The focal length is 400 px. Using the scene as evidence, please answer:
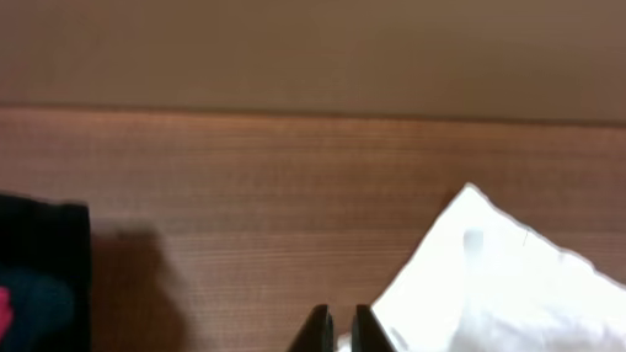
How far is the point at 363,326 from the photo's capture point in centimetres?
7.9

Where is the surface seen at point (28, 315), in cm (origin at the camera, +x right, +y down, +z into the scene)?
(-12.5, 6.2, 18.4)

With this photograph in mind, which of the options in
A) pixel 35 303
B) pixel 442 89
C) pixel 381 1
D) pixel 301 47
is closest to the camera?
pixel 35 303

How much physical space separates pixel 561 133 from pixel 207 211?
29.1cm

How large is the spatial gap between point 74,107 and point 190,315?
7.89 inches

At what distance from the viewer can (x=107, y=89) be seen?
0.32m

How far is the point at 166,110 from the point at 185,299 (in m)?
0.16

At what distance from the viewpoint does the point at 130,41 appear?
268mm

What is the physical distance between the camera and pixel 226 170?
12.22 inches

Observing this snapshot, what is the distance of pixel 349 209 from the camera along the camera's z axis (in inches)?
11.50

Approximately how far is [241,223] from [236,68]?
0.11 m

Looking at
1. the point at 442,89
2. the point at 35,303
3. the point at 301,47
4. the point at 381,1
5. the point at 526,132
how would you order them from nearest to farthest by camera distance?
the point at 35,303 → the point at 381,1 → the point at 301,47 → the point at 442,89 → the point at 526,132

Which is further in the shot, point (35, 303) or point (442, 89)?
point (442, 89)

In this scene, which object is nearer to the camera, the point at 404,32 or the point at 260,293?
the point at 404,32

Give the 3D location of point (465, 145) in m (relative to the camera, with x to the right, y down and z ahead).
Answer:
(0.124, -0.024, 0.315)

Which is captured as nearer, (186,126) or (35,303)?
(35,303)

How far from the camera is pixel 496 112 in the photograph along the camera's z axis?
315 millimetres

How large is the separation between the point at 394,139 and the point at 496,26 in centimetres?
11.4

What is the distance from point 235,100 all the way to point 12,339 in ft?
0.67

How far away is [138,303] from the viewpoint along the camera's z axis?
267 millimetres

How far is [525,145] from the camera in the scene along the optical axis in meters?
0.31

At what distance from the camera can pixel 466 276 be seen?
0.872 ft

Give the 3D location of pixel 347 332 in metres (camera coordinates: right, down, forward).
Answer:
(0.022, 0.101, 0.254)
